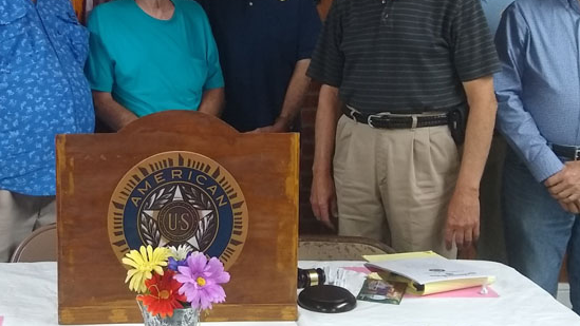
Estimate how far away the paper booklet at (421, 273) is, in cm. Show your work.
Endpoints: (363, 257), (494, 279)
Real size ~ 27.1 cm
Apparent size = sqrt((494 - 363)**2 + (279 - 257)**2) = 133 px
Focal length ~ 750 px
Depth = focal length * real size / apparent size = 750 * 27.1 / 133 = 152.8 cm
